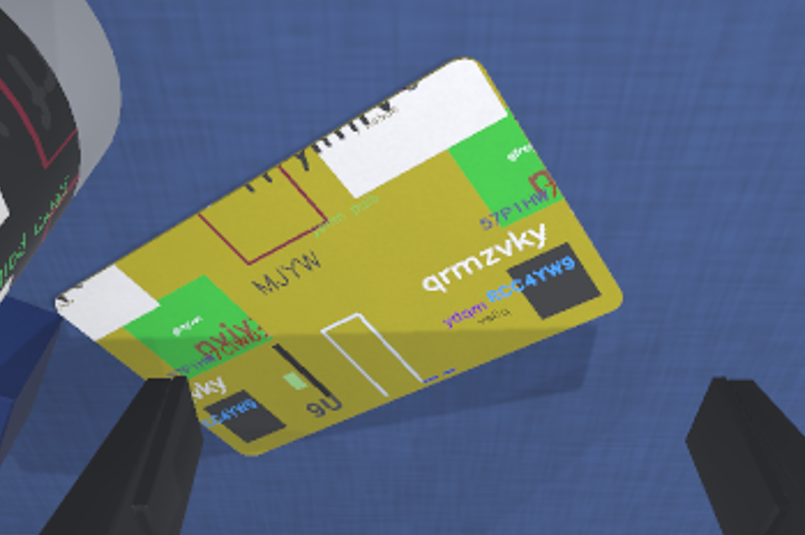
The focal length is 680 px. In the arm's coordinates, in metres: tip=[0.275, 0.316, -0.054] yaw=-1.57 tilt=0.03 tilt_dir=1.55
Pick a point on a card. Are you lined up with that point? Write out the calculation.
Card: at (356, 268)
Spot straight below the gripper: (444, 344)
Error right in the picture ≈ -0.015 m
Error up in the picture ≈ 0.017 m
Picture right, in the arm's axes = (cos(yaw), sin(yaw)) = (cos(-1.57), sin(-1.57)) = (0.001, -1.000)
Picture up, in the arm's axes = (-sin(yaw), cos(yaw)) = (1.000, 0.001)
Move = error right × picture right + error up × picture up = -0.015 × (0.001, -1.000) + 0.017 × (1.000, 0.001) = (0.017, 0.015) m
Goal = tip + move = (0.275, 0.316) + (0.017, 0.015) = (0.292, 0.331) m
Distance to move = √(0.017² + 0.015²) = 0.023 m
Lined up (within 0.02 m)? 0.023 ≥ 0.02, so no
